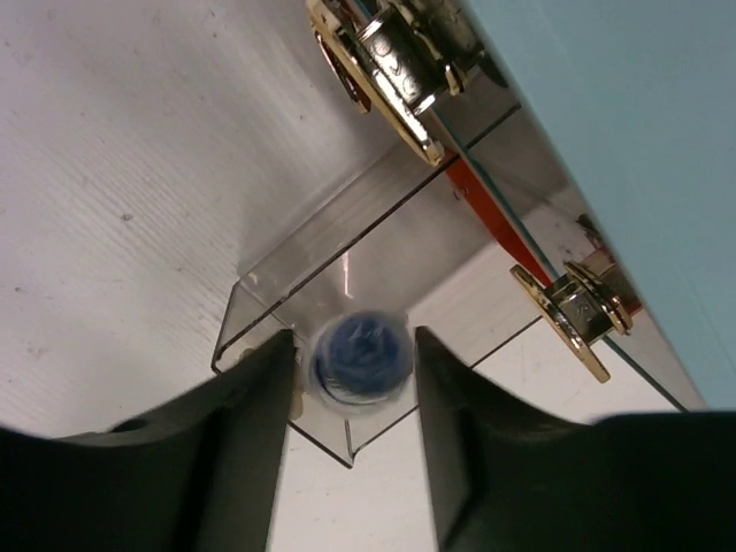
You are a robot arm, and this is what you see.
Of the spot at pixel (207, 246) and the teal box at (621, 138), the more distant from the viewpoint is the spot at pixel (207, 246).
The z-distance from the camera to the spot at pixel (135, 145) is 19.1 cm.
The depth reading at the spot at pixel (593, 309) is 11.7 cm.
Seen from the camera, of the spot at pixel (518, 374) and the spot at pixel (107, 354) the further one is the spot at pixel (518, 374).
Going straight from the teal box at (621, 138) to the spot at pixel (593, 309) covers 6.1 cm.
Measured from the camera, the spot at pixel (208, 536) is 7.2 cm away.
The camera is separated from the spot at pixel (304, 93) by 19.3 cm.
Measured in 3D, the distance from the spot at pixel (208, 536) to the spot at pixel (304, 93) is 17.1 cm.
